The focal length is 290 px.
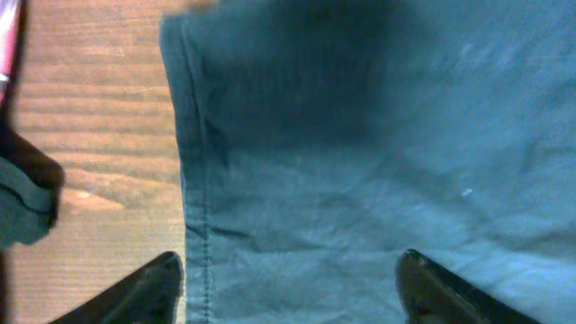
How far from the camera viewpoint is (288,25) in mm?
162

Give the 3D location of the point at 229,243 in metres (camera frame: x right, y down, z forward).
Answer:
(-0.037, 0.048, 0.173)

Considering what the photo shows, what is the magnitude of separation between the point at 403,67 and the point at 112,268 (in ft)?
0.683

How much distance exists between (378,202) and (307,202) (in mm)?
41

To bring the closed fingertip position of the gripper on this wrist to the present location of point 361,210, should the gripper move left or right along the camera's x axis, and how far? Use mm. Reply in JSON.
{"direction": "right", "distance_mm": 42}

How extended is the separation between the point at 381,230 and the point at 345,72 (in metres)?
0.093

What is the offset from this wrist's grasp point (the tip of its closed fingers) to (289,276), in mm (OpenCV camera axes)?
(0, 34, 78)

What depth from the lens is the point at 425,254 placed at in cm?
16.8

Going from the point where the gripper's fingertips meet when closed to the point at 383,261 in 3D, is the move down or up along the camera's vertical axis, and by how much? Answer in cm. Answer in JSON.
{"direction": "down", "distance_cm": 2.4}

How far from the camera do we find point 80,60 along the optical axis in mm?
167

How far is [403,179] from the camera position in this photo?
0.166 meters

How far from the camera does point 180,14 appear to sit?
0.536 feet

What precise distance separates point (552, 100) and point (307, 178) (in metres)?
0.142

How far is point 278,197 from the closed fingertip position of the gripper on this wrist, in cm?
7.6

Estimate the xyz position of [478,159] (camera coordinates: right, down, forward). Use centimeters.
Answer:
(10.6, -0.2, 16.4)

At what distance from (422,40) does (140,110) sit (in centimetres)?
16.4

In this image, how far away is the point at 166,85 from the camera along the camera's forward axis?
0.167m

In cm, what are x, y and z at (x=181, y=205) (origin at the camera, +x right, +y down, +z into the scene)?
(-6.4, 2.5, 17.2)

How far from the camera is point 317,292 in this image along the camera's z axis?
174mm

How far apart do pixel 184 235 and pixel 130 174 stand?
4.8cm

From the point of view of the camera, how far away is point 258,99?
0.165 metres

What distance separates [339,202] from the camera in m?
0.169
